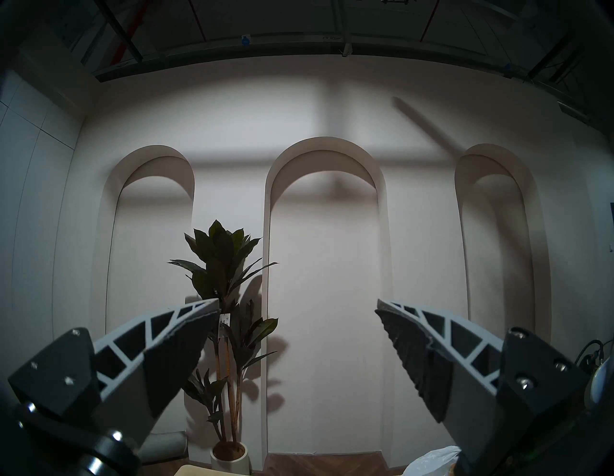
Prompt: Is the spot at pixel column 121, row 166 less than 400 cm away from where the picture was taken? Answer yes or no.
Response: Yes

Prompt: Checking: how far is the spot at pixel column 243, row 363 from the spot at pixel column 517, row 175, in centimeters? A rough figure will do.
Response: Approximately 248 cm.

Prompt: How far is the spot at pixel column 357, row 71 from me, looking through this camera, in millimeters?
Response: It's roughly 1693 mm from the lens.

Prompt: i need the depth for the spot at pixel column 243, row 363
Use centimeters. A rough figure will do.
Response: 126 cm.

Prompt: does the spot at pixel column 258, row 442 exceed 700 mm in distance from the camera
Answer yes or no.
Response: Yes

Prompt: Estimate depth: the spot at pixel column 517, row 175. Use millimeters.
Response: Looks like 1643 mm.

